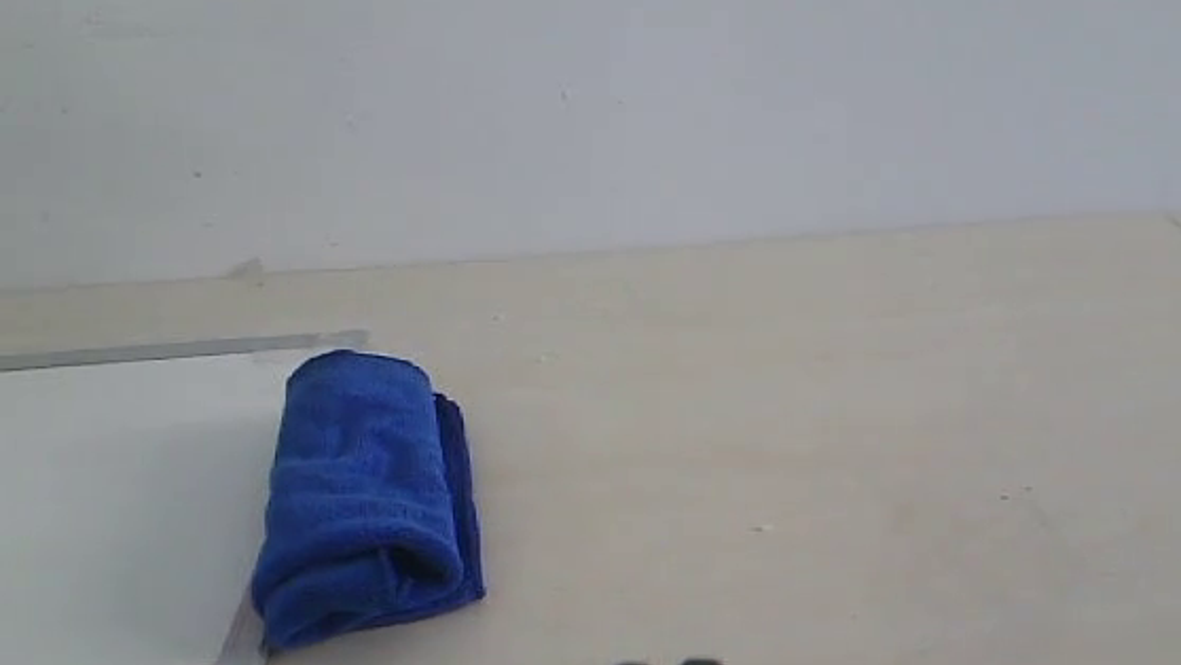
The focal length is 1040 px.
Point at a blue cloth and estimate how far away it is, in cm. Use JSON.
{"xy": [369, 524], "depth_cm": 38.4}
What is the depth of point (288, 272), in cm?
67.8
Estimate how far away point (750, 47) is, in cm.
61.1
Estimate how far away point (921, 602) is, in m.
0.398
